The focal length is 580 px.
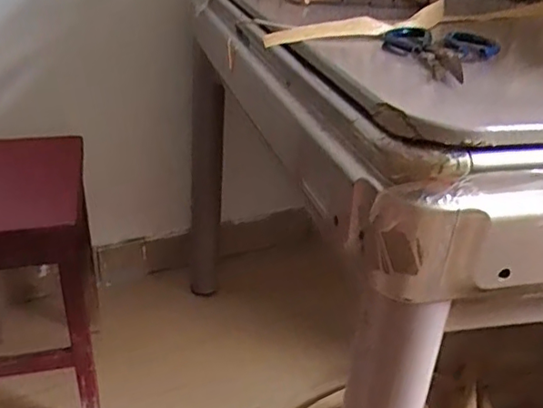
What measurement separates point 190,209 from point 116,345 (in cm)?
38.4

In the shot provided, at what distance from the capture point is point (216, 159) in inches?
53.02

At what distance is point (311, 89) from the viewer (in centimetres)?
59.9

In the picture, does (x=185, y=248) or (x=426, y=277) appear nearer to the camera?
(x=426, y=277)

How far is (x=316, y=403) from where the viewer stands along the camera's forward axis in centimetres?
111.3

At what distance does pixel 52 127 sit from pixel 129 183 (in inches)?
9.44

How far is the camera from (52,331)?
1292 millimetres

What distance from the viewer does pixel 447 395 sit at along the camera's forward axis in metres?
1.166

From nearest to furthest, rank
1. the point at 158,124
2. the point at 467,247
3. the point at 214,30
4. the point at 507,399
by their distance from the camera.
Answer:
1. the point at 467,247
2. the point at 214,30
3. the point at 507,399
4. the point at 158,124

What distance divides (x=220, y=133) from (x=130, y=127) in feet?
0.770

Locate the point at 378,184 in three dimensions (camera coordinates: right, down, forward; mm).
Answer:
(74, -13, 397)

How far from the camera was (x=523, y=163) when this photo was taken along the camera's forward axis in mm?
378

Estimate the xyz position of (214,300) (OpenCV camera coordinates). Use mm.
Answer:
(-145, 246, 1460)

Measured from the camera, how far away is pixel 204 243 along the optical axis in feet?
4.818

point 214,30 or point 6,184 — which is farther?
point 6,184

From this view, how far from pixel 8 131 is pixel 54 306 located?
45.8cm

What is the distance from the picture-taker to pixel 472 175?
1.207 ft

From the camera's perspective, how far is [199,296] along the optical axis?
1.462 meters

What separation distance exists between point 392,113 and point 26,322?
1.137 m

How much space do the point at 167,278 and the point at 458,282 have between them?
1.138 m

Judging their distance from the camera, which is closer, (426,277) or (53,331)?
(426,277)

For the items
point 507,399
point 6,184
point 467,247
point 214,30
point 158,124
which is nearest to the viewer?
point 467,247

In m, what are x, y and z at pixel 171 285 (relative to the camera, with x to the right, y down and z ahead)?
(-0.255, 0.207, 1.465)
